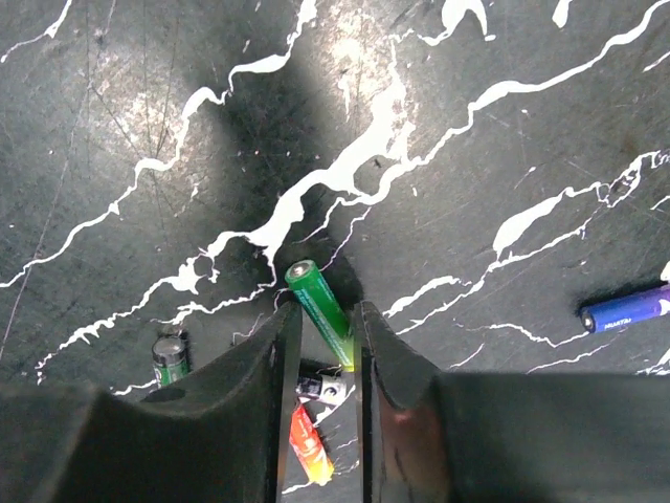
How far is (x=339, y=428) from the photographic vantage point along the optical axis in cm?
18.2

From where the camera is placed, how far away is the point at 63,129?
0.117 m

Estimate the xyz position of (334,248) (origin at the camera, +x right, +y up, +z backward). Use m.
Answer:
(0.000, 0.001, -0.143)

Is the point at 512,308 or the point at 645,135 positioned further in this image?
the point at 512,308

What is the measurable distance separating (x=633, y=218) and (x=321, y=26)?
0.401 feet

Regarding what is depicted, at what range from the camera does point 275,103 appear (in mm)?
120

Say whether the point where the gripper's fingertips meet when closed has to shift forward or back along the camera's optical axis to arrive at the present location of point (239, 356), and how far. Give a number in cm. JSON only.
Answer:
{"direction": "back", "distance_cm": 5.4}

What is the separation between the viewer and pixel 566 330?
173 millimetres

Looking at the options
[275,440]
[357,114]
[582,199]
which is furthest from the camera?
[582,199]

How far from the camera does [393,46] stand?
4.62 inches

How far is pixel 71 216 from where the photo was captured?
0.419ft

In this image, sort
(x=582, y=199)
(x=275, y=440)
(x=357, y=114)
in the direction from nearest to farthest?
(x=275, y=440) < (x=357, y=114) < (x=582, y=199)

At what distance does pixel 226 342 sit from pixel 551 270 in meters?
0.116

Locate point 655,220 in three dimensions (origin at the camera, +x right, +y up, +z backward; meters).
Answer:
(0.112, 0.011, -0.154)

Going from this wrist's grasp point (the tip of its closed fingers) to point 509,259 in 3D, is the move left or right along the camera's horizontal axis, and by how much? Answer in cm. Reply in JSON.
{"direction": "right", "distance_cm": 6.3}

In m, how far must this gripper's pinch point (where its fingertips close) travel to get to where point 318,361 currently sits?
0.025

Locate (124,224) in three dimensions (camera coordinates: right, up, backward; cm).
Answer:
(-6.0, 0.8, -13.1)

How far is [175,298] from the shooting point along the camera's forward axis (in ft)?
0.472

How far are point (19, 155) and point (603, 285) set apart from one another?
19.1cm

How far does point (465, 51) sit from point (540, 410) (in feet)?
0.366

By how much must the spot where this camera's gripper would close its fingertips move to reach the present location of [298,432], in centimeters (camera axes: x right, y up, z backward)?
(-1.0, -4.7, -1.6)

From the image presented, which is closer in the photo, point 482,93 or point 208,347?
point 482,93

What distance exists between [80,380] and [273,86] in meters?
0.117

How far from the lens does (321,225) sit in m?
0.139

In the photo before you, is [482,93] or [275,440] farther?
[482,93]

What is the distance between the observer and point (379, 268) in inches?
5.85

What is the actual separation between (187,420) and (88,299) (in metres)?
0.112
